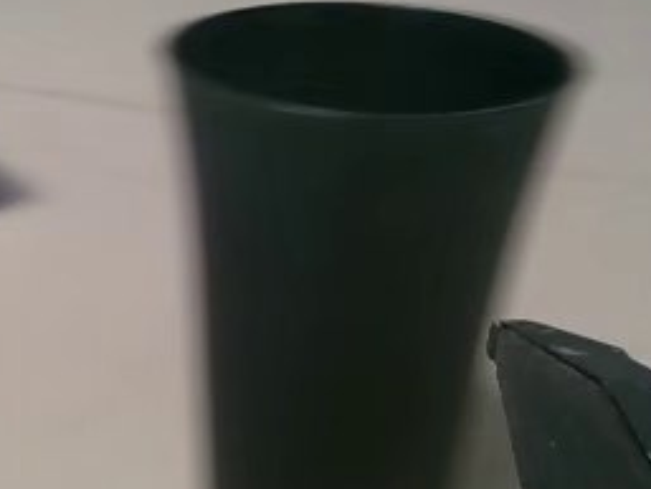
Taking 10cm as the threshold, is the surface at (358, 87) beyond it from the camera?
yes
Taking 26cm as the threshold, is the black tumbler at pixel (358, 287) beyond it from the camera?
no
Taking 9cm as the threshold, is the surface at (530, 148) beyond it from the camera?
yes
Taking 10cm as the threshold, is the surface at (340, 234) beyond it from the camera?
yes
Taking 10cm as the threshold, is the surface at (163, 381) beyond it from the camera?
yes
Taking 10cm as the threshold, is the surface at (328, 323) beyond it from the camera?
yes
